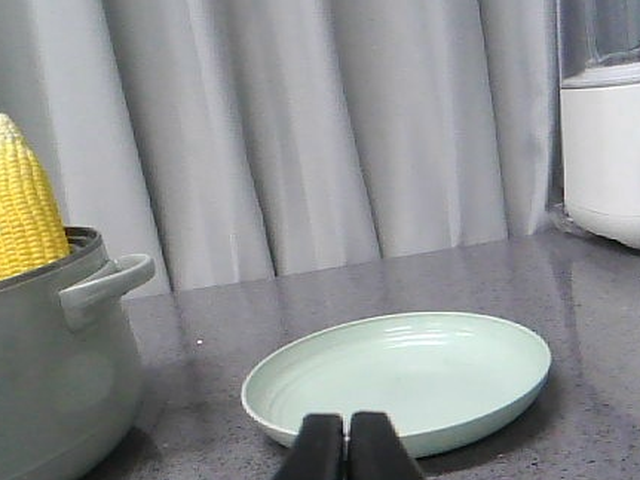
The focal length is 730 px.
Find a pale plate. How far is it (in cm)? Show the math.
Location: (452, 376)
Edges: (244, 384), (542, 384)
Size in the image = 542 − 244 = 298 px
True size ≈ 19.4 cm
Distance from the camera = focal length × true size ÷ size in the image = 730 × 19.4 ÷ 298 = 47.5 cm
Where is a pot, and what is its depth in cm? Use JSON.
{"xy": [6, 381], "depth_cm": 38.1}
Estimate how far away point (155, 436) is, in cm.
49.8
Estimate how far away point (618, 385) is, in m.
0.47
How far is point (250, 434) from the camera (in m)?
0.48
